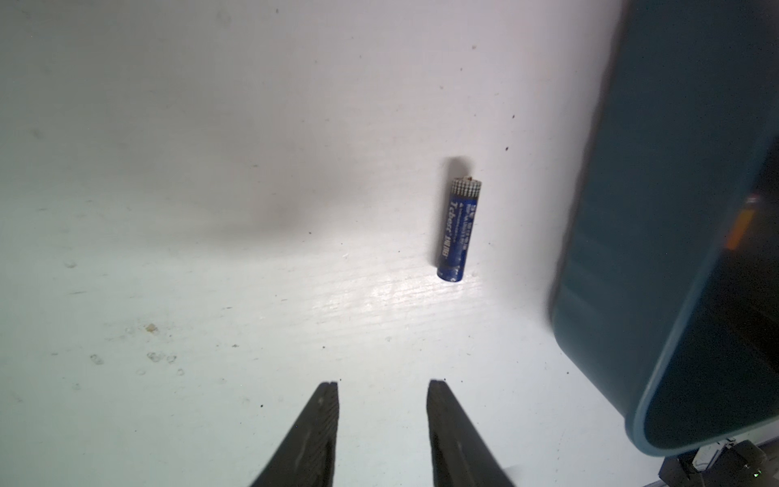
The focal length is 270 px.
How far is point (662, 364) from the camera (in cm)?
10.7
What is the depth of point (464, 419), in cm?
7.4
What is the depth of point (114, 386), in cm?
12.9
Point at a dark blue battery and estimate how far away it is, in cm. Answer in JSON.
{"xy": [459, 230], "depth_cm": 12.7}
